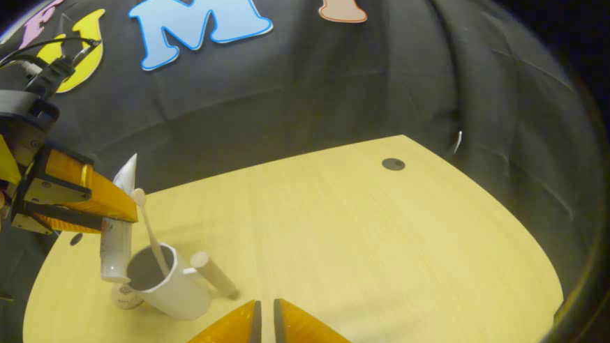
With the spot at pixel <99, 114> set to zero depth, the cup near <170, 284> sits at -26 cm.
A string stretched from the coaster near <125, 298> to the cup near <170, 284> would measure 18 cm.
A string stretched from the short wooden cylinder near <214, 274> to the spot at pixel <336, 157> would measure 44 cm.
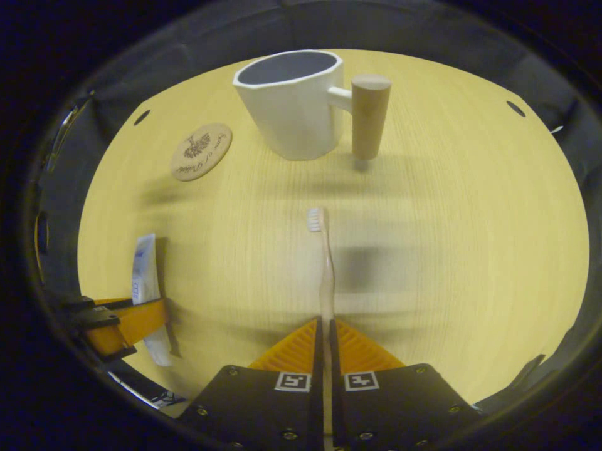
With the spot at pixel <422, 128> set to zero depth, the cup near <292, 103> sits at -7 cm.
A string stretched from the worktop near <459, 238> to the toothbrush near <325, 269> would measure 13 cm.
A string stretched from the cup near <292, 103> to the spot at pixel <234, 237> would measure 14 cm.
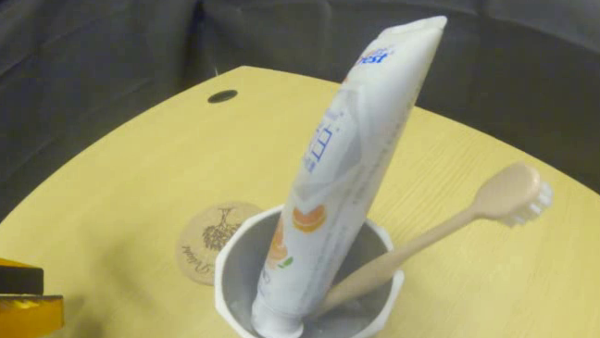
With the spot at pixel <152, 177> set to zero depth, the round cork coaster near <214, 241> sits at -11 cm.
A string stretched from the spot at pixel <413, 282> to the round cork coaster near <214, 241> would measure 18 cm.
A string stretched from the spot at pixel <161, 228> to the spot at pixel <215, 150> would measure 15 cm.
